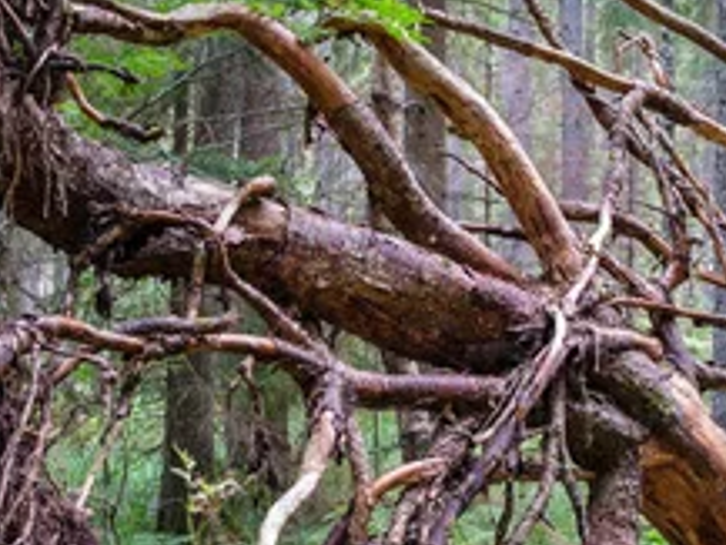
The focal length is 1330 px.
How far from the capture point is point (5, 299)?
4.11 meters

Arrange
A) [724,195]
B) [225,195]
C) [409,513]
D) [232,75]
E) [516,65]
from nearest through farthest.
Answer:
[409,513] < [225,195] < [724,195] < [232,75] < [516,65]

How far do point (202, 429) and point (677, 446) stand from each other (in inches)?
258

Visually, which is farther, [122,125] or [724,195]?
[724,195]

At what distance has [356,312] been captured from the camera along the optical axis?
3.67 m

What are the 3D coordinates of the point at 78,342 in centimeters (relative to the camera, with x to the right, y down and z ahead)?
(-65, 16, 308)

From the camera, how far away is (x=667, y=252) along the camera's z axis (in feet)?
13.9

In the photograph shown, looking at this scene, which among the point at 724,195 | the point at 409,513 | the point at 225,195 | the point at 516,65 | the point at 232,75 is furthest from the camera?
the point at 516,65

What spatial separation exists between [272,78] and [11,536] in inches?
321

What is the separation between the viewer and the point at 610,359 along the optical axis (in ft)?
11.6

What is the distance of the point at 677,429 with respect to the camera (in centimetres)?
353

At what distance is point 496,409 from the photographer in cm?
327

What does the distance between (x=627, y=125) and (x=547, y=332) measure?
2.91 feet

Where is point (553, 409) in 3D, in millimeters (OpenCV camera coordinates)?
(476, 341, 3299)

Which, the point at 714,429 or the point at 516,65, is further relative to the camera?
the point at 516,65

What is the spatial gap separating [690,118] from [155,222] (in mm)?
1882

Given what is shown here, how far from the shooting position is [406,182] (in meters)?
3.79

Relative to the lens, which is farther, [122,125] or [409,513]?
[122,125]

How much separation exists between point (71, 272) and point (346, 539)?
107 cm

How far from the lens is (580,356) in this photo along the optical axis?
3410 millimetres

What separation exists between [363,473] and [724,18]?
5256mm

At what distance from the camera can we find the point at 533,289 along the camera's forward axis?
3.69m

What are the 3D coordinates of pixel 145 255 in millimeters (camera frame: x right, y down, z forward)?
(-564, -43, 3512)
